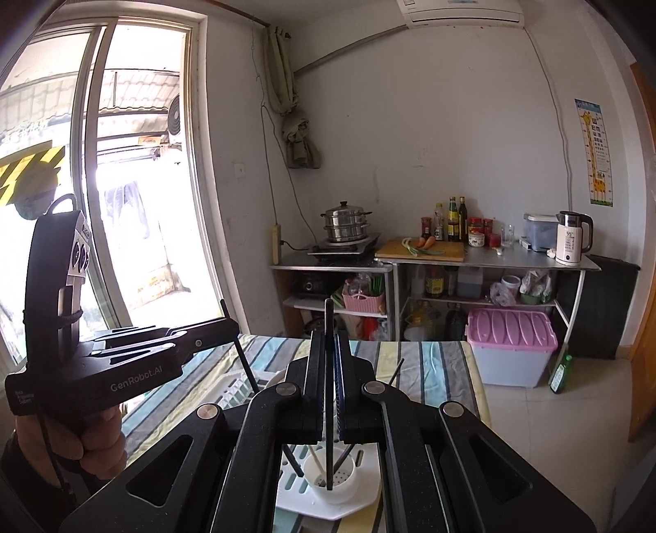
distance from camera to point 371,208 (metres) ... 1.60
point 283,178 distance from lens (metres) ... 1.55
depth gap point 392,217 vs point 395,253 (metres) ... 0.34
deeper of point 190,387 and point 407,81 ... point 407,81
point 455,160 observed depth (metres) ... 1.25
